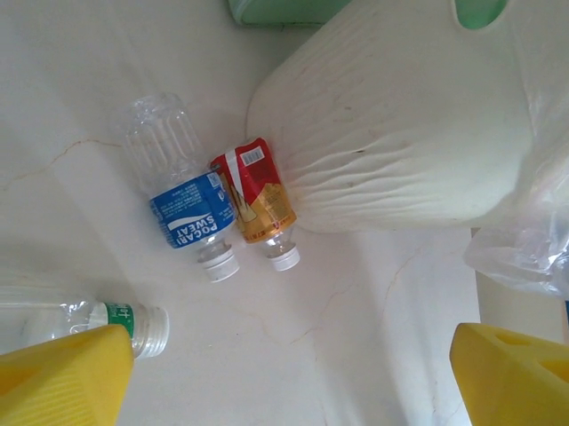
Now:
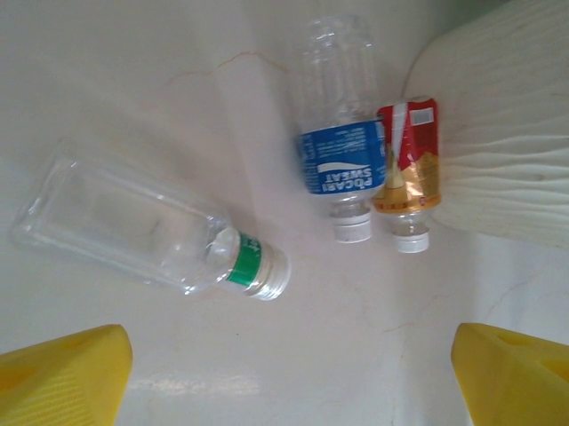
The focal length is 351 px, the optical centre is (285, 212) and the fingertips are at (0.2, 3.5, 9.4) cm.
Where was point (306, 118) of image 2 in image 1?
[147, 186]
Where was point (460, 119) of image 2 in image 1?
[287, 149]
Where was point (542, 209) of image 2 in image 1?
[366, 207]
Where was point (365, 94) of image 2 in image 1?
[191, 154]
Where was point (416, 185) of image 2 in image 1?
[267, 214]
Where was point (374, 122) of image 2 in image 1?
[207, 174]
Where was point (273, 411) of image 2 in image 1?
out of view
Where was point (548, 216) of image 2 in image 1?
[374, 211]
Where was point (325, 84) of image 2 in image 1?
[151, 156]
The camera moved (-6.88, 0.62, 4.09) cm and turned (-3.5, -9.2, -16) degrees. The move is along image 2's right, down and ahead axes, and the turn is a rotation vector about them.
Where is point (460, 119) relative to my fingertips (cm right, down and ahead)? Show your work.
In image 1: (287, 149)
Lens distortion: small
With the camera's turn undone = (287, 149) rotated by (3.5, 9.2, 16) degrees = (365, 137)
Disparity in x = 365 − 460 = -95 px
Pixels from centre = 365 − 285 = 80 px
Depth = (focal length × move right − pixels from centre × move ahead) / disparity = (351 × (-6.88) − 80 × 4.09) / (-95) = (-2414.88 − 327.2) / (-95) = -2742.08 / (-95) = 28.9 cm
Right of the camera ≈ 14.7 cm
Down from the camera ≈ -7.7 cm
From the fingertips = (right, down, depth) − fingertips = (14.7, -7.7, 28.9) − (0.2, 3.5, 9.4) = (14.5, -11.2, 19.5) cm
Would the fingertips close on that exact spot? no
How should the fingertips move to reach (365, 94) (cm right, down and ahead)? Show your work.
In image 1: (191, 154)
Lens distortion: small
With the camera's turn undone = (191, 154) rotated by (3.5, 9.2, 16) degrees = (270, 118)
Disparity in x = 270 − 365 = -95 px
Pixels from centre = 270 − 285 = -15 px
Depth = (focal length × move right − pixels from centre × move ahead) / disparity = (351 × (-6.88) − (-15) × 4.09) / (-95) = (-2414.88 − (-61.35)) / (-95) = -2353.53 / (-95) = 24.8 cm
Right of the camera = (x − centre x) × depth / focal length = (365 − 285) × 24.8 / 351 = 5.7 cm
Down from the camera = (y − centre y) × depth / focal length = (94 − 212) × 24.8 / 351 = -8.3 cm
From the fingertips = (right, down, depth) − fingertips = (5.7, -8.3, 24.8) − (0.2, 3.5, 9.4) = (5.5, -11.8, 15.4) cm
Would the fingertips close on that exact spot? no
